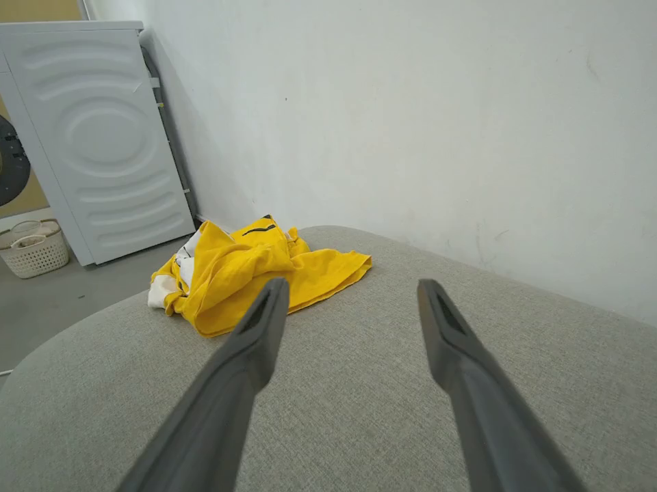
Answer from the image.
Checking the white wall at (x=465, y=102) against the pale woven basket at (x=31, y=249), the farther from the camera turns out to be the pale woven basket.
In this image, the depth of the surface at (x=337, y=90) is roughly 26.9 inches.
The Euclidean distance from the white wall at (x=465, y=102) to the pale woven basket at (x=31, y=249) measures 71.0 inches.
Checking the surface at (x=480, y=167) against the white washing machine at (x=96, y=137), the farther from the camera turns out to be the white washing machine at (x=96, y=137).
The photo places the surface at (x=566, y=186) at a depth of 16.3 inches.
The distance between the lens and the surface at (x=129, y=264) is 61.7 inches.
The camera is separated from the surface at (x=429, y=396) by 9.4 inches.
